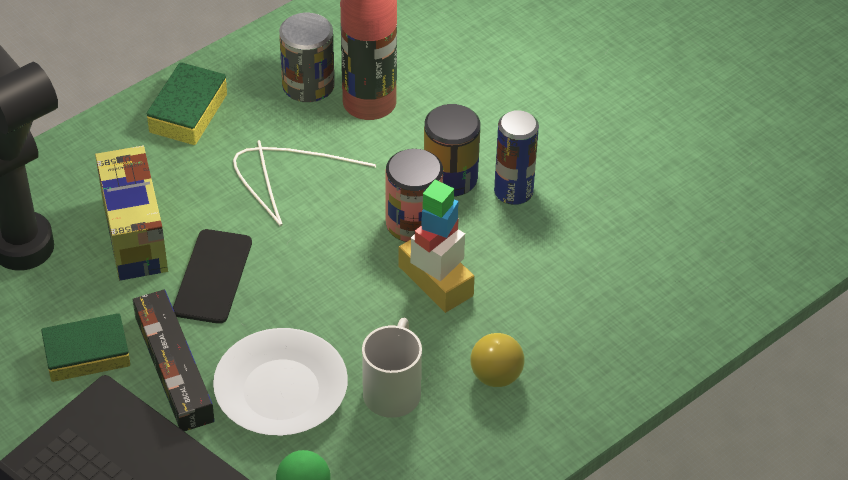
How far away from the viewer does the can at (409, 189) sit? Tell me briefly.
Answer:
2.50 meters or so.
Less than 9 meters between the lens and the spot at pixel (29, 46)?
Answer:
yes
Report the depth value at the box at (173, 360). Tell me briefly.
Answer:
It's roughly 2.40 meters from the lens.
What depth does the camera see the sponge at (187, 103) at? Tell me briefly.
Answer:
Maybe 2.70 meters.
